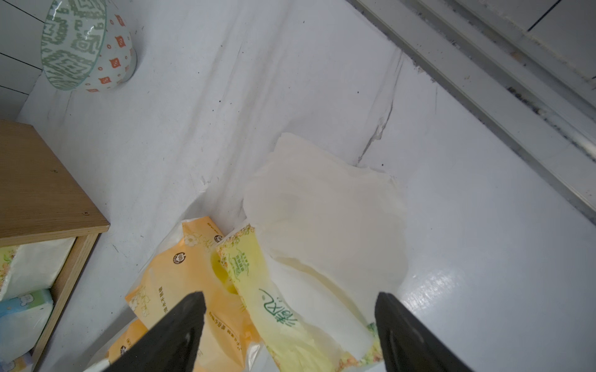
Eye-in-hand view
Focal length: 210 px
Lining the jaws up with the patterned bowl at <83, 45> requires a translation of 254 mm left and 118 mm up.
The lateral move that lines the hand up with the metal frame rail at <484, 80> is 152 mm right.
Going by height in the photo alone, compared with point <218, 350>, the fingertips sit higher.
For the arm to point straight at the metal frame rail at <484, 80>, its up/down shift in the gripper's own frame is 84 mm up.
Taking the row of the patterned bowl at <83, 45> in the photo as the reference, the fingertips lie below it.
